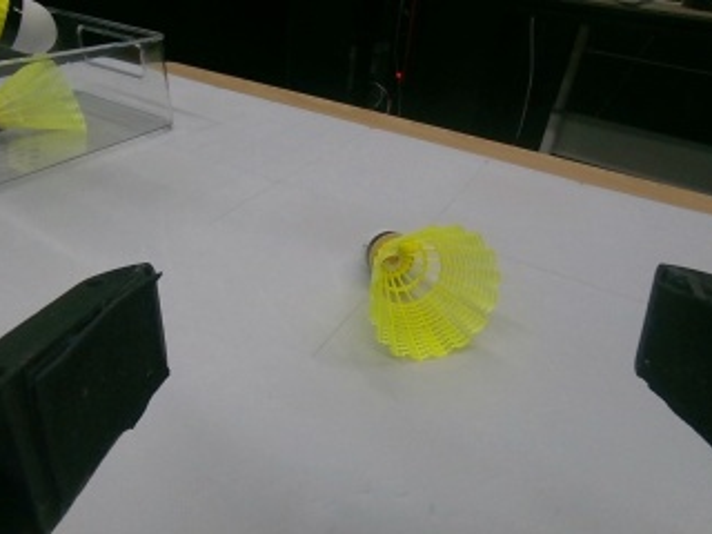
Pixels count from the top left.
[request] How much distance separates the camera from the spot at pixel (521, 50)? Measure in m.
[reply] 1.452 m.
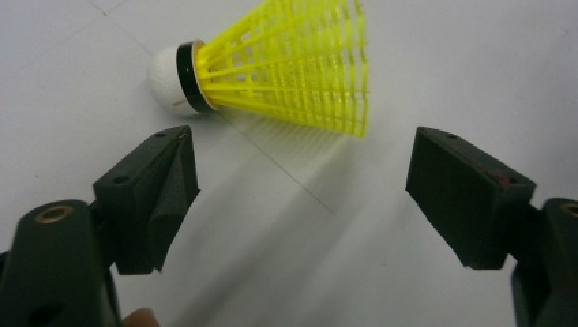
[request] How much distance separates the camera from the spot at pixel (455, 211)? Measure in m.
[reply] 0.076 m.
